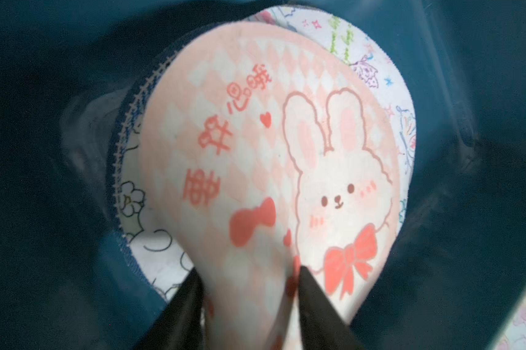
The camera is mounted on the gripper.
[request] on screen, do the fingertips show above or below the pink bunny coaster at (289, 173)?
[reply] Below.
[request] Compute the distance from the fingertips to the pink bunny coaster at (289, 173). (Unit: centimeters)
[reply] 4.9 cm.
